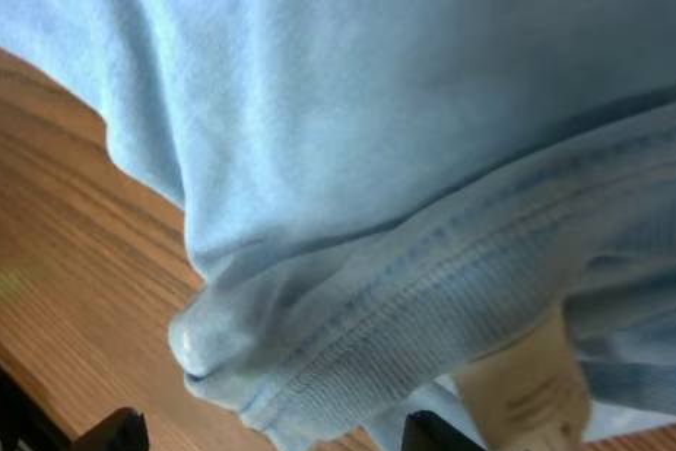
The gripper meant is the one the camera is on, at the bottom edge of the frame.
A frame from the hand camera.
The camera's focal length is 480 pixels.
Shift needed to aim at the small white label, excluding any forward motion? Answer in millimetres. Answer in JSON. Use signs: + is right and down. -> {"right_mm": 46, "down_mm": -14}
